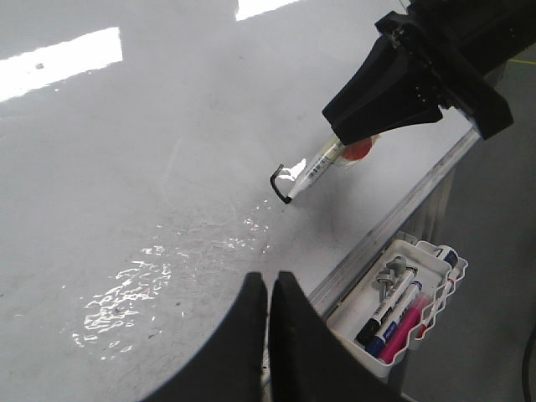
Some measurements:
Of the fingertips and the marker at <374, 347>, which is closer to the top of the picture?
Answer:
The fingertips are closer to the top edge than the marker at <374, 347>.
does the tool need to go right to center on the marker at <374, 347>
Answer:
Yes
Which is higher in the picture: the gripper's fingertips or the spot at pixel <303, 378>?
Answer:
In the picture, the gripper's fingertips appear higher than the spot at pixel <303, 378>.
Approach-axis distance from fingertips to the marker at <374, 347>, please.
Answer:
28.3 cm in the pointing direction.
